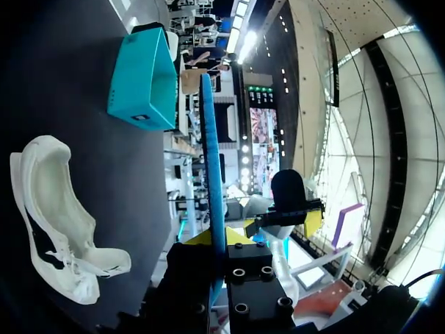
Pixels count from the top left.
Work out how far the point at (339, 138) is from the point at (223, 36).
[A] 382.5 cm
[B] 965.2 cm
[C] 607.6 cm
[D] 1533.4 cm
[C] 607.6 cm
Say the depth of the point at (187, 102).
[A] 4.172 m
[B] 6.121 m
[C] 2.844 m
[C] 2.844 m
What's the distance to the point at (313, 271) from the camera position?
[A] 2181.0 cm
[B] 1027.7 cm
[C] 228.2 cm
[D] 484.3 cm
[C] 228.2 cm
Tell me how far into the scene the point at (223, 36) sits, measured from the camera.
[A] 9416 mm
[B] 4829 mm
[B] 4829 mm
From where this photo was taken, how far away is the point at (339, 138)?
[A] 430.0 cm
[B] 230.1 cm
[A] 430.0 cm
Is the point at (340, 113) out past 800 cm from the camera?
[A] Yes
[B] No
[B] No
